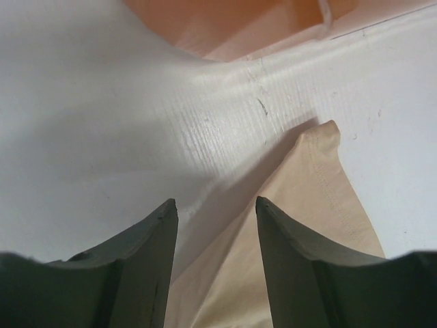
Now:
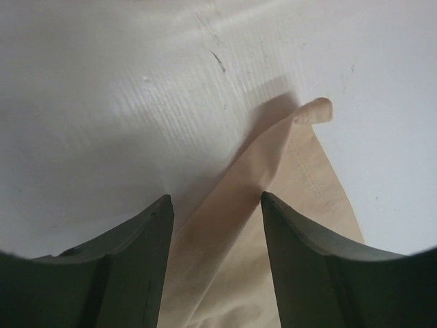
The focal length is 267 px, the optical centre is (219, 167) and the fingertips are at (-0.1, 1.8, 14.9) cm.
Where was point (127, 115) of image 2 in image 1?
[189, 145]
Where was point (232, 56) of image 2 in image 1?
[274, 102]
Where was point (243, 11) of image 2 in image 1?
[284, 69]
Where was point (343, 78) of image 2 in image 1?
[370, 121]
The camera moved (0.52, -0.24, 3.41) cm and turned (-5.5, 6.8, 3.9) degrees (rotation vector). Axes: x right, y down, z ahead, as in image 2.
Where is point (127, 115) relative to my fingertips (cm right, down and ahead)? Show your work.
Same point in image 1: (189, 145)
Lens distortion: small
Without the rotation = (189, 145) rotated by (5.5, -6.8, -3.9) degrees = (153, 121)
Shift in x = 153 - 127 = 26 px
Pixels from centre = 153 - 219 = -66 px
Depth = (focal length × move right - pixels from centre × move ahead) / shift = (267 × 0.52 - (-66) × 3.41) / 26 = (138.84 - (-225.06)) / 26 = 363.9 / 26 = 14.0 cm
Right of the camera = (x - centre x) × depth / focal length = (127 - 219) × 14.0 / 267 = -4.8 cm
Down from the camera = (y - centre y) × depth / focal length = (115 - 167) × 14.0 / 267 = -2.7 cm
Offset = (right, down, depth) - fingertips = (-4.8, -2.7, 14.0) - (-0.1, 1.8, 14.9) = (-4.7, -4.5, -0.9) cm
Is that point where the fingertips would close? no
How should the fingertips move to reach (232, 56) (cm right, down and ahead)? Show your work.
Same point in image 1: (274, 102)
Lens distortion: small
Without the rotation = (274, 102) rotated by (5.5, -6.8, -3.9) degrees = (237, 73)
Shift in y = 73 - 56 = 17 px
Pixels from centre = 73 - 167 = -94 px
Depth = (focal length × move down - pixels from centre × move ahead) / shift = (267 × (-0.24) - (-94) × 3.41) / 17 = (-64.08 - (-320.54)) / 17 = 256.46 / 17 = 15.1 cm
Right of the camera = (x - centre x) × depth / focal length = (232 - 219) × 15.1 / 267 = 0.7 cm
Down from the camera = (y - centre y) × depth / focal length = (56 - 167) × 15.1 / 267 = -6.3 cm
Offset = (right, down, depth) - fingertips = (0.7, -6.3, 15.1) - (-0.1, 1.8, 14.9) = (0.8, -8.1, 0.2) cm
Is that point where the fingertips would close? no
